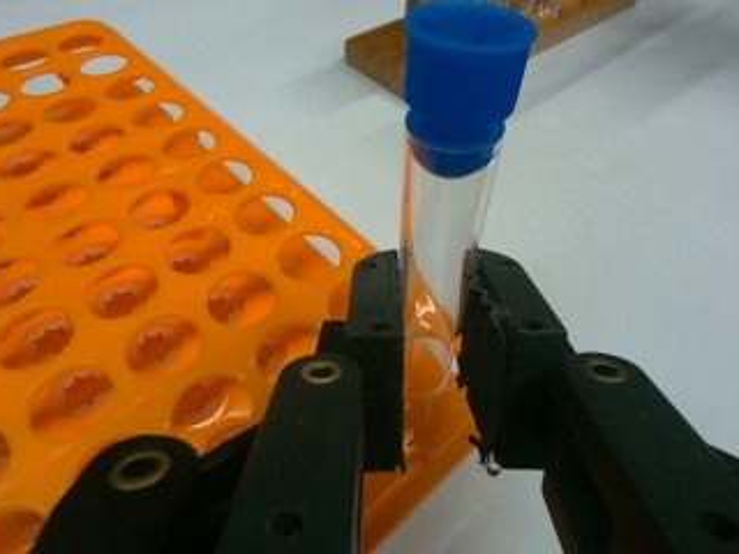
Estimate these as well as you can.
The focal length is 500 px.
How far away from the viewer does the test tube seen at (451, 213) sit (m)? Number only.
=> 0.075
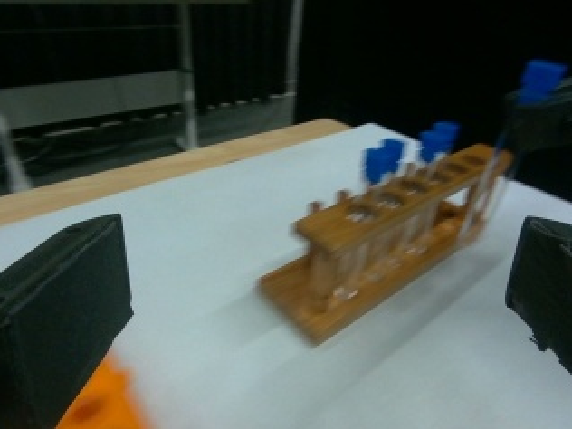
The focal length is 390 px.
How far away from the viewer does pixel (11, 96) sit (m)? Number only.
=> 1.432
